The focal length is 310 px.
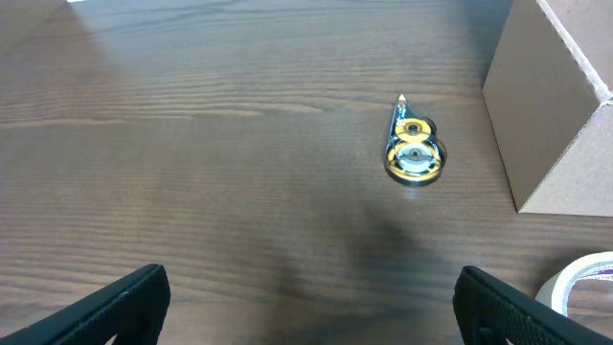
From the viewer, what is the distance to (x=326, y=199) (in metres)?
0.24

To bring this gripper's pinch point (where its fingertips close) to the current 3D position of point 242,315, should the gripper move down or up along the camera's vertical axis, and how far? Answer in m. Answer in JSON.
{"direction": "down", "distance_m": 0.058}

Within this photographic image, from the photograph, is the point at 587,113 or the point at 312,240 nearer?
the point at 587,113

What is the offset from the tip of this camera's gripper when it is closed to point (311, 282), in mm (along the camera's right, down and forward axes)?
(3, 39, 112)

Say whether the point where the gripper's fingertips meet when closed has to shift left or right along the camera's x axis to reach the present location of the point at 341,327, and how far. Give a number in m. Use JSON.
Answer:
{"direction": "right", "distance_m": 0.021}

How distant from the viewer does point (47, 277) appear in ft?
0.77

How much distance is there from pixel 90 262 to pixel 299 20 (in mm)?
368

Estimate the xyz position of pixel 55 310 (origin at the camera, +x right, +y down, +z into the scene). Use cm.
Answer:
(-18.0, 9.8, 21.8)

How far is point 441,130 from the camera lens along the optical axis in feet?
0.89

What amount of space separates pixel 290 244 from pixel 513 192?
166 mm

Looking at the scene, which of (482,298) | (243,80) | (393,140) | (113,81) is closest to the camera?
(482,298)

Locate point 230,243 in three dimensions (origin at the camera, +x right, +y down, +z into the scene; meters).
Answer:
(-0.059, 0.053, 0.232)

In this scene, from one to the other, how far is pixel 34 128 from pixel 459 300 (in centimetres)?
45.4

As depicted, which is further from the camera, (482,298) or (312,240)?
(312,240)

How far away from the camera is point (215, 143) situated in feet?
0.98

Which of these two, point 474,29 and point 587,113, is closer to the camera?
point 587,113

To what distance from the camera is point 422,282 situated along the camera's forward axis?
0.649ft

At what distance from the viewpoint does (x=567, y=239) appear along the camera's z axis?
0.660 feet

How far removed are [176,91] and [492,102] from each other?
12.92 inches

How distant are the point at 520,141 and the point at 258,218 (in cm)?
19.7

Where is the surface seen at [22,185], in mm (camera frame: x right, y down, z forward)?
(-279, 12, 299)

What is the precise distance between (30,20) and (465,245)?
77.6 centimetres

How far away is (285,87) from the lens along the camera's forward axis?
0.34 m

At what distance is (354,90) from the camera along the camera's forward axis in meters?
0.32

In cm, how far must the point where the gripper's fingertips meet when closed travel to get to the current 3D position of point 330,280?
11.8

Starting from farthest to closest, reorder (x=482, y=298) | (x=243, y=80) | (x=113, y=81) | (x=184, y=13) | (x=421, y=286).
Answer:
(x=184, y=13), (x=113, y=81), (x=243, y=80), (x=421, y=286), (x=482, y=298)

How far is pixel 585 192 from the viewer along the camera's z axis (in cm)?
18.9
